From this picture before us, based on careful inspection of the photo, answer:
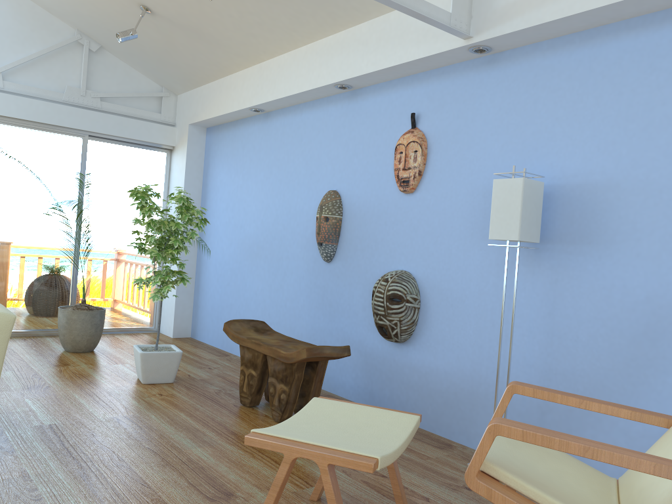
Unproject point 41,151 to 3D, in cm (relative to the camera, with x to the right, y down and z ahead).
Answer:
(-277, -95, 547)

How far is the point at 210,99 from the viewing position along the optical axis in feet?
18.4

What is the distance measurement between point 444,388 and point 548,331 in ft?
2.51

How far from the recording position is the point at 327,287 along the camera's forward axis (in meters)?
4.33

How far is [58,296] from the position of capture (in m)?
5.63

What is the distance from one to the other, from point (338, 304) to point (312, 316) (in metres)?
0.33

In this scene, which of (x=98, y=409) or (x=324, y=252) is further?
(x=324, y=252)

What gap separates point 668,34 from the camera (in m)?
2.53

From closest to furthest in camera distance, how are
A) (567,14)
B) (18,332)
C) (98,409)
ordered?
(567,14)
(98,409)
(18,332)

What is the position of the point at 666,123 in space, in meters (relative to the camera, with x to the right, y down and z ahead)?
(1.43, -0.56, 2.52)

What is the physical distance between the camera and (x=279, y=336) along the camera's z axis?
386 cm

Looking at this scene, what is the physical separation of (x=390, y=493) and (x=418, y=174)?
74.5 inches

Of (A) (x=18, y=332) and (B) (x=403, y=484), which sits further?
(A) (x=18, y=332)

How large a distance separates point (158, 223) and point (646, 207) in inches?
119

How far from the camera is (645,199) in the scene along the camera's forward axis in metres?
2.57

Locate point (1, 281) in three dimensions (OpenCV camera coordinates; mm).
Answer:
(-3058, 267, 5323)

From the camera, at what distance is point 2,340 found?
2.61m

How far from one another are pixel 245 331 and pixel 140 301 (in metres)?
2.73

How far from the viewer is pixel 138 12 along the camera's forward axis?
4844 millimetres

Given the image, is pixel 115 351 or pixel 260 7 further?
pixel 115 351

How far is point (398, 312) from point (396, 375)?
450mm

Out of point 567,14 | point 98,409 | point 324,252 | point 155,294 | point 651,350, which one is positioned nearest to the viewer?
point 651,350

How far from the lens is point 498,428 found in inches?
62.3
